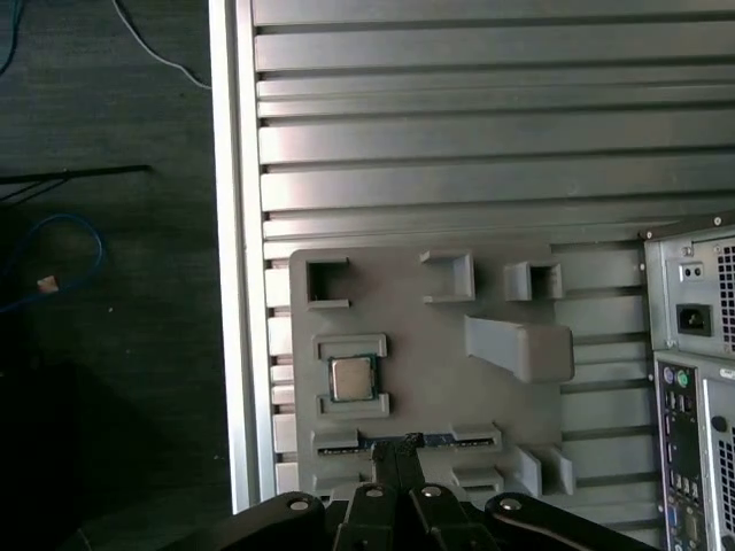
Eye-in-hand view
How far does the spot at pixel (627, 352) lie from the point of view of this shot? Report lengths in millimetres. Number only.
387
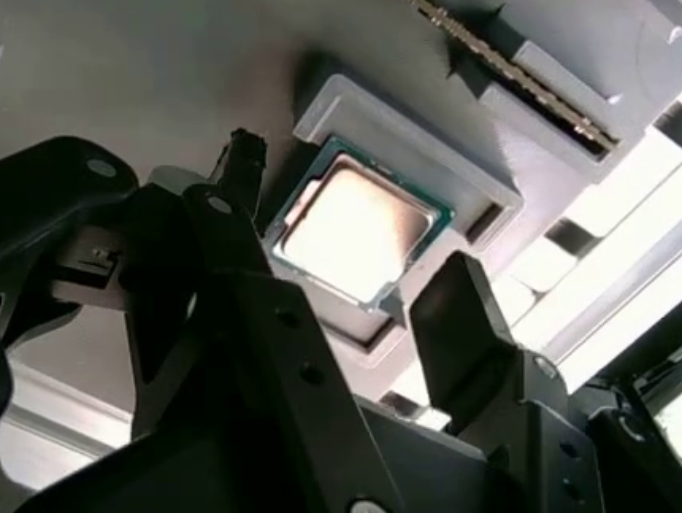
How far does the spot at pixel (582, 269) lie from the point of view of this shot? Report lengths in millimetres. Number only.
191
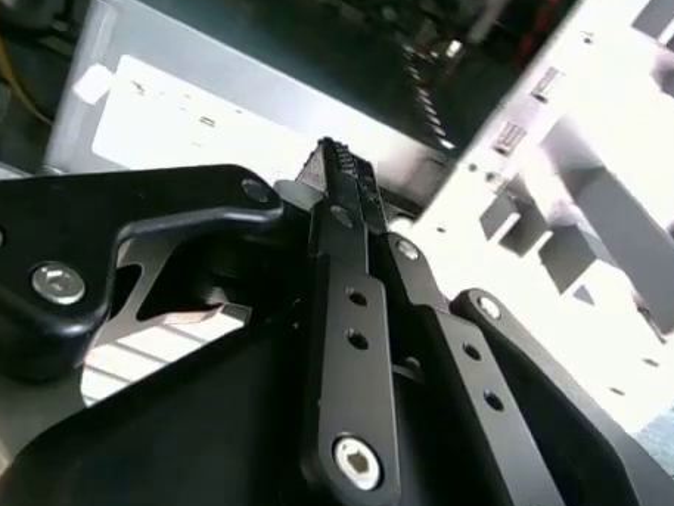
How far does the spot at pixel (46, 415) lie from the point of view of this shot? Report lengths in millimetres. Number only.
71
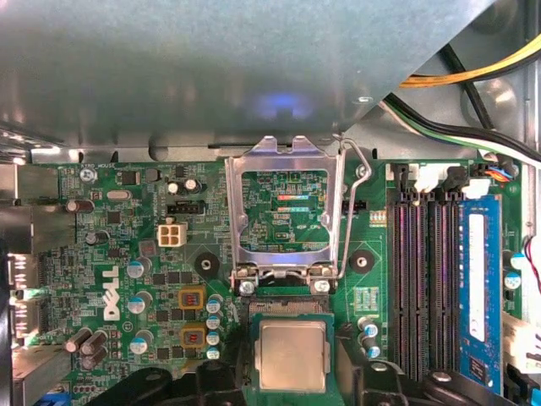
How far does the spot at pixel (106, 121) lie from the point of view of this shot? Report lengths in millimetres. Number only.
115
